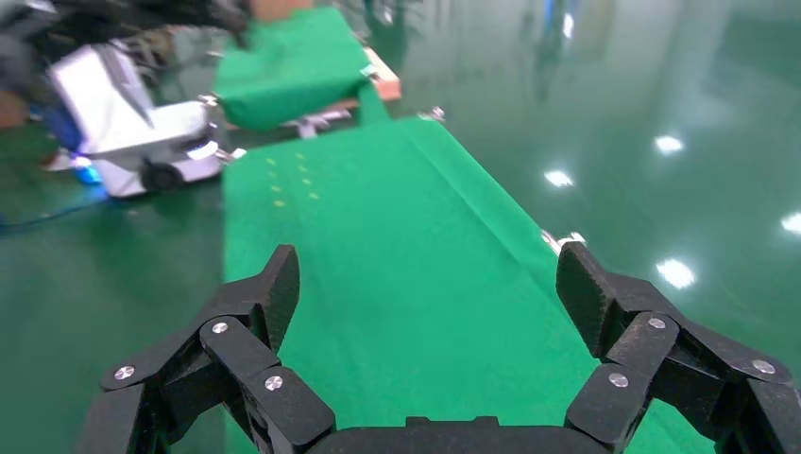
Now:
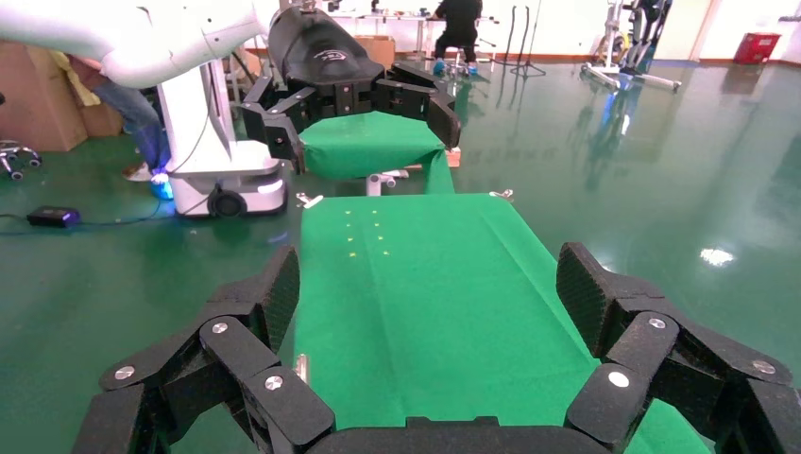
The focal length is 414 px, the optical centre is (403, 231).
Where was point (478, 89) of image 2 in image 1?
[413, 11]
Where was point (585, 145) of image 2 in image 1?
[529, 52]
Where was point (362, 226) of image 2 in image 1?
[287, 173]
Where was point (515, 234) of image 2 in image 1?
[447, 154]
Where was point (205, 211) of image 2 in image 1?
[139, 189]
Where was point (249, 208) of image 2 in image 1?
[186, 177]
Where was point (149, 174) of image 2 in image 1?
[70, 160]
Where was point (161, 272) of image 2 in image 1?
[105, 261]
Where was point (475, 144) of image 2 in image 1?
[420, 70]
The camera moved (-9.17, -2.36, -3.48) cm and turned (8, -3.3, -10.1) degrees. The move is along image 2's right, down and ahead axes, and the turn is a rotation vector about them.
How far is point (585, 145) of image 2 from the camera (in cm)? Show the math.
Match in image 1: (529, 52)
Lens distortion: small
Corrected for the turn = (529, 52) rotated by (-8, 3.3, 10.1) degrees = (573, 140)
Disparity in x = 573 − 585 = -12 px
Pixels from centre = 573 − 403 = 170 px
Depth = (focal length × move right − pixels from centre × move ahead) ÷ disparity = (414 × (-9.17) − 170 × (-3.48)) ÷ (-12) = (-3796.38 − (-591.6)) ÷ (-12) = -3204.78 ÷ (-12) = 267.1 cm
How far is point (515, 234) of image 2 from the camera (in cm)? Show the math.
Match in image 1: (447, 154)
Lens distortion: small
Corrected for the turn = (447, 154) rotated by (-8, 3.3, 10.1) degrees = (478, 223)
Disparity in x = 478 − 515 = -37 px
Pixels from centre = 478 − 403 = 75 px
Depth = (focal length × move right − pixels from centre × move ahead) ÷ disparity = (414 × (-9.17) − 75 × (-3.48)) ÷ (-37) = (-3796.38 − (-261)) ÷ (-37) = -3535.38 ÷ (-37) = 95.6 cm
